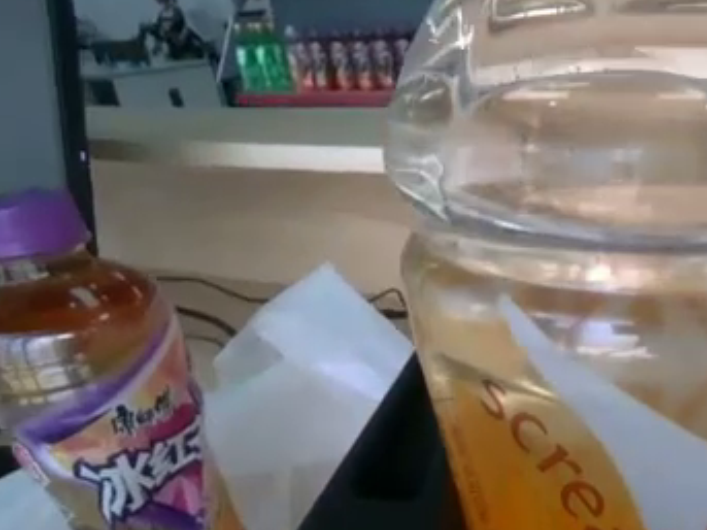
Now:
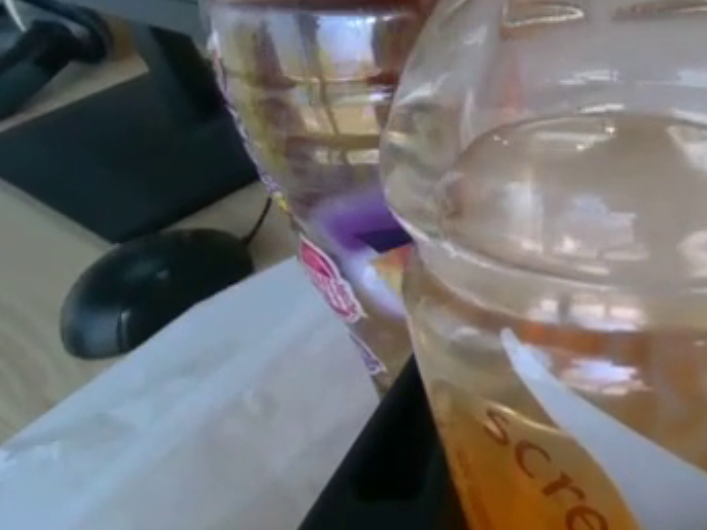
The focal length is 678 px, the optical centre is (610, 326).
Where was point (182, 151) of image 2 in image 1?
out of view
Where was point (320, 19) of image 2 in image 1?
[9, 342]
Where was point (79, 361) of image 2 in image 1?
out of view
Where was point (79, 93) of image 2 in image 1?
out of view
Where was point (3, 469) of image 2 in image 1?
out of view
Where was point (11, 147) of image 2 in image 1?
out of view
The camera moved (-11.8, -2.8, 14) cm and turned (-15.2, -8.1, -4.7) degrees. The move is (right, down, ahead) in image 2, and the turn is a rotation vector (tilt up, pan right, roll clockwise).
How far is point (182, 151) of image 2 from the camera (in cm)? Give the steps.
Match in image 1: out of view, so can't triangulate
Estimated depth ≈ 42.4 cm
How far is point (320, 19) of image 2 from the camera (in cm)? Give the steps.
Match in image 1: (9, 342)
Lens distortion: too large to triangulate
Estimated depth ≈ 8.8 cm
